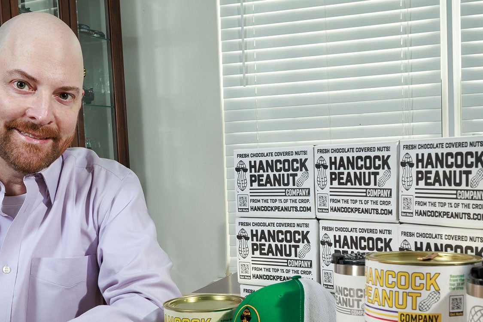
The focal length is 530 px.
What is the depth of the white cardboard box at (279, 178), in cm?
88.8
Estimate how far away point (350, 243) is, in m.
0.809
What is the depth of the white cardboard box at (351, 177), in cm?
81.3
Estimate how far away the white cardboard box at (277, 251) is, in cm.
87.4
